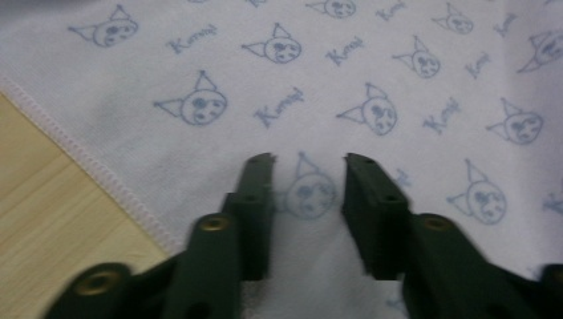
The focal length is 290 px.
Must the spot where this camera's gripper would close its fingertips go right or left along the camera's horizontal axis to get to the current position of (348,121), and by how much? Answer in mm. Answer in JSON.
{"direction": "right", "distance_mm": 19}

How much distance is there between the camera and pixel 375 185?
0.258 feet

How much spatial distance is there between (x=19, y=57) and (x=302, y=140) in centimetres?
10.7

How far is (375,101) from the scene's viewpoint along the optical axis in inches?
5.41

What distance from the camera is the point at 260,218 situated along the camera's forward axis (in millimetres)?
72

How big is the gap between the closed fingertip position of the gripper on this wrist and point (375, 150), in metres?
0.033

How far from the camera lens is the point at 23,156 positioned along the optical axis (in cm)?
10.4

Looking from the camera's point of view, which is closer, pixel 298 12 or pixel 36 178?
pixel 36 178

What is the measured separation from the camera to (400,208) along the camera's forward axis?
2.80 inches

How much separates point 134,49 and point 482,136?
0.550 ft

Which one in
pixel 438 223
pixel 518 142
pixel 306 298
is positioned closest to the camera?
pixel 438 223

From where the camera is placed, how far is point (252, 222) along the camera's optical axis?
0.238ft

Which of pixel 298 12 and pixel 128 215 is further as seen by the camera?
pixel 298 12

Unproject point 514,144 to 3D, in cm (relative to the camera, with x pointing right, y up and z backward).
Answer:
(11.7, 0.7, -14.2)

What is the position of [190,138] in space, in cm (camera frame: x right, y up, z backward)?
(-3.2, 0.7, -10.3)

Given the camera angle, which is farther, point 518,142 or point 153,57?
point 518,142

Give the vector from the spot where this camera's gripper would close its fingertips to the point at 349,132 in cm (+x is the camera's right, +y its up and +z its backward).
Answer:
(1.9, 1.8, -1.2)

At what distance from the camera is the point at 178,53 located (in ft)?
0.409

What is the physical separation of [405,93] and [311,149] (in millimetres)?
69

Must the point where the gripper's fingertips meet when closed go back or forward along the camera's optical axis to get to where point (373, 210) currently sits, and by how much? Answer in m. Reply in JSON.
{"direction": "back", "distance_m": 0.040}

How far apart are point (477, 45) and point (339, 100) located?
11.5cm

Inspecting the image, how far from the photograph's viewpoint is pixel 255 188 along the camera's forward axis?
7.9cm

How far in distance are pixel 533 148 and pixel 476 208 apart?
53mm

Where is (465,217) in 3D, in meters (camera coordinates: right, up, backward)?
(0.074, -0.023, -0.113)

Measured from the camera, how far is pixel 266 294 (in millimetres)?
88

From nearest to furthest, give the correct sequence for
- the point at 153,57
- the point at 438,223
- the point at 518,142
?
the point at 438,223
the point at 153,57
the point at 518,142
